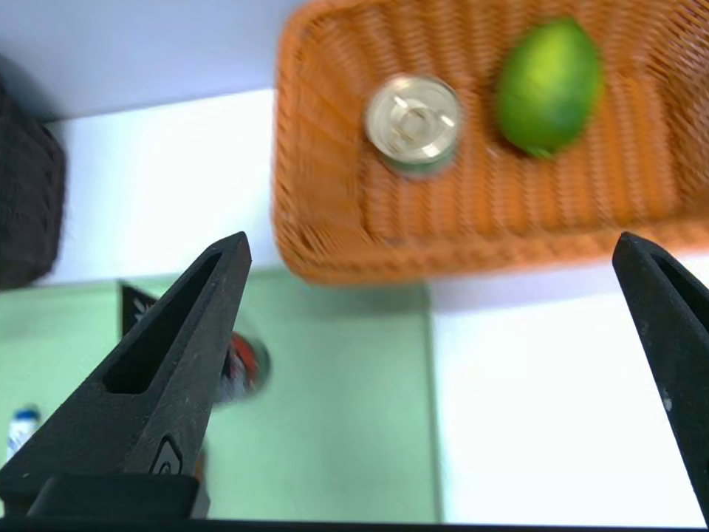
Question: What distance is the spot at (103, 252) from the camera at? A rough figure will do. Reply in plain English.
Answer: The range from the camera to the spot at (103, 252) is 421mm.

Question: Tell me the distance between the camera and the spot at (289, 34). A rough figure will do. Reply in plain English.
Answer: Along the camera's viewing axis, the spot at (289, 34) is 319mm out.

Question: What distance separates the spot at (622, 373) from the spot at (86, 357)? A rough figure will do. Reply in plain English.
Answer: The actual distance between the spot at (622, 373) and the spot at (86, 357) is close to 400mm.

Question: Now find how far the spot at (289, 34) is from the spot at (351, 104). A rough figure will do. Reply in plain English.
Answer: A straight line from the spot at (351, 104) to the spot at (289, 34) would be 73mm long.

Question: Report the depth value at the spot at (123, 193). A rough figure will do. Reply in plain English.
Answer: The camera depth at the spot at (123, 193) is 434mm.

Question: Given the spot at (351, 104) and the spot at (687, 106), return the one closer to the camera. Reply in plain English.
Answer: Comparing the spot at (351, 104) and the spot at (687, 106), the smaller distance from the camera belongs to the spot at (687, 106).

